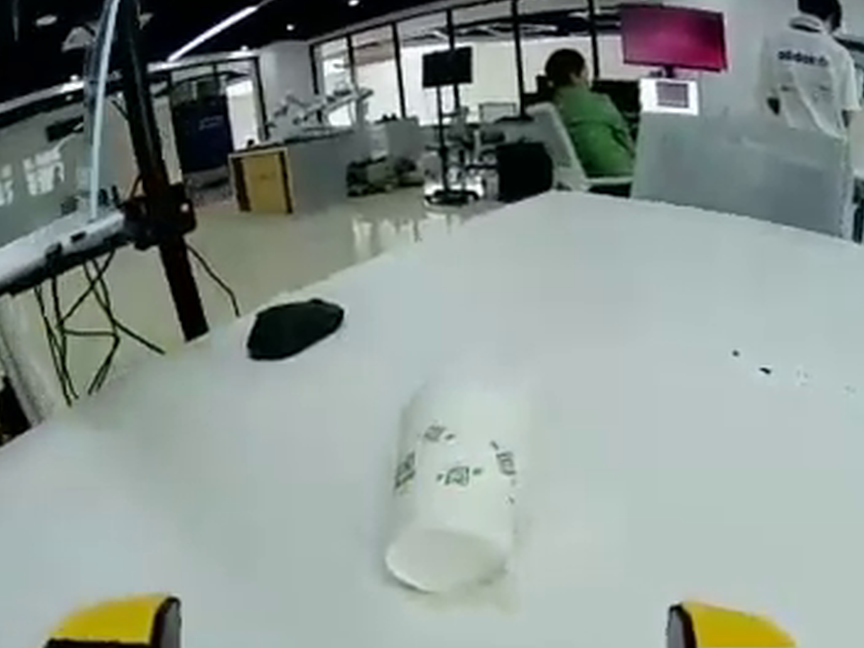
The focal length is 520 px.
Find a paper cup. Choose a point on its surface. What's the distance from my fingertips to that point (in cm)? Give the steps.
Where the fingertips would meet: pixel (462, 568), depth ~ 12.8 cm
Paper cup: pixel (462, 425), depth ~ 23.9 cm
Forward = object depth - fingertip depth = 23.9 - 12.8 = 11.1 cm
Right of the fingertips ~ 0.9 cm
Down from the fingertips ~ -2.3 cm
Total distance = sqrt(forward**2 + right**2 + down**2) = sqrt(11.1**2 + 0.9**2 + (-2.3)**2) = 11.4 cm
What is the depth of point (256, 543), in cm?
26.5
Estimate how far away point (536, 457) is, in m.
0.309
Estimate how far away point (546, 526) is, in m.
0.259
